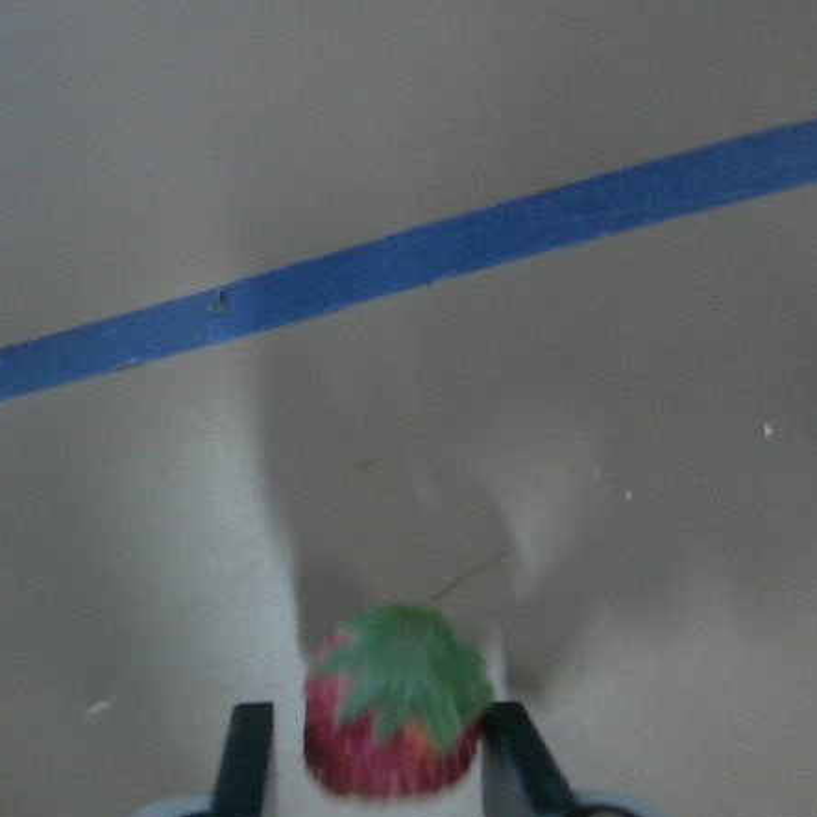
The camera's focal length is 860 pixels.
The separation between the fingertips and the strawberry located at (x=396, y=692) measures 29 millimeters.
